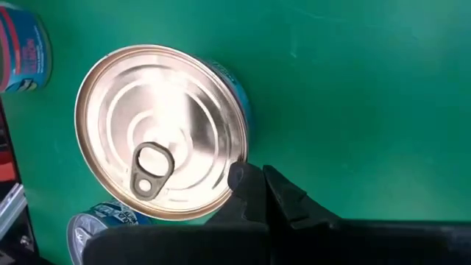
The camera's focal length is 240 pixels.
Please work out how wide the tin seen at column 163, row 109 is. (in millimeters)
96 millimeters
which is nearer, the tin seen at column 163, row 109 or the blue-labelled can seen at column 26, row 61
the tin
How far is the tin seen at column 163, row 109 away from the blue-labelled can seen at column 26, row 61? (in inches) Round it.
8 inches
